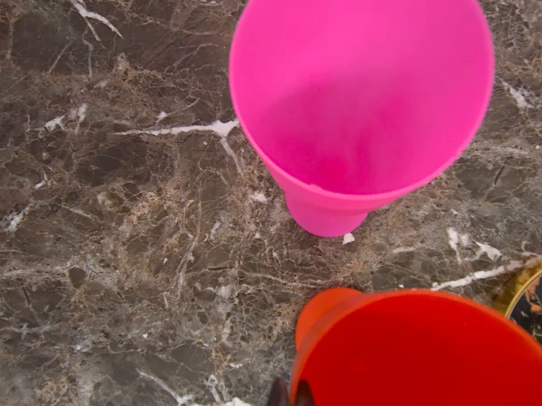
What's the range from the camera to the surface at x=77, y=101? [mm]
304mm.

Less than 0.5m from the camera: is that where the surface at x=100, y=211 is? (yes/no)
Yes.

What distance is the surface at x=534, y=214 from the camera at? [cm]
23cm.

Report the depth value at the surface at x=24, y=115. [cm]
31cm.

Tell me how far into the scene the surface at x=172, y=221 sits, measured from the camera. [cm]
27cm.

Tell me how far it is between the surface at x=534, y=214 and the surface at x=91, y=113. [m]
0.39m.

